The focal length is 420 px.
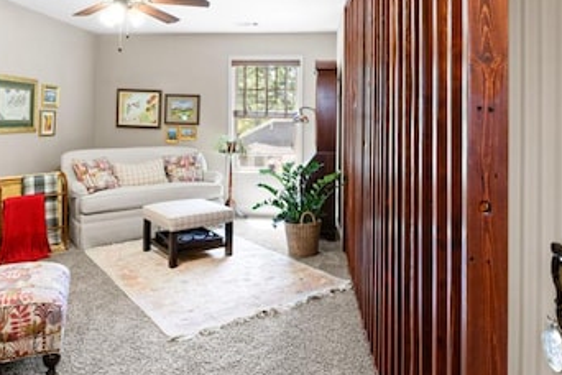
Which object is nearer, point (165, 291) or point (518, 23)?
point (518, 23)

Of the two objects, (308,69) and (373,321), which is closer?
(373,321)

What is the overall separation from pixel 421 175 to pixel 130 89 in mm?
5358

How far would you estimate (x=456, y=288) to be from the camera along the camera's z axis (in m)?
1.15

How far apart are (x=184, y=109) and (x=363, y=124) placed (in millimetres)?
3795

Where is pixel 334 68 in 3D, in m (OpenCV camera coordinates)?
(0.59, -1.35, 4.60)

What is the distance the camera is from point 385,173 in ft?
6.71

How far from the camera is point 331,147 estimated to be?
15.6ft

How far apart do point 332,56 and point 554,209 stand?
3.80 meters

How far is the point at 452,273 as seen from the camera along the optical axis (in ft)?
3.81

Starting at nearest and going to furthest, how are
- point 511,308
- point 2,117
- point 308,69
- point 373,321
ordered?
point 373,321 → point 511,308 → point 2,117 → point 308,69

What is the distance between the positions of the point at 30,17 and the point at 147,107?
6.13 feet

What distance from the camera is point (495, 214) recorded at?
104 centimetres

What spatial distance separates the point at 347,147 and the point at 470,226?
2899 millimetres

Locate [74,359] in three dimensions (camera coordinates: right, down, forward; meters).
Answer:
(-1.17, 0.95, 2.53)

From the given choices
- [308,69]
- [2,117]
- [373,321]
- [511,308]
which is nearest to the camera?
[373,321]

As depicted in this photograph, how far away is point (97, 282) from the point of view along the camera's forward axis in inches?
144

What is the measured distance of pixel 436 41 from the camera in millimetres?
1170

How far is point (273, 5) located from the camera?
430 centimetres

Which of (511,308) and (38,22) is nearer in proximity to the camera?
(511,308)

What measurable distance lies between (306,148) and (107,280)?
124 inches

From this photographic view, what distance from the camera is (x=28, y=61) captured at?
452 cm

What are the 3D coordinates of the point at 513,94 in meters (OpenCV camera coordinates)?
(1.56, -0.64, 2.81)
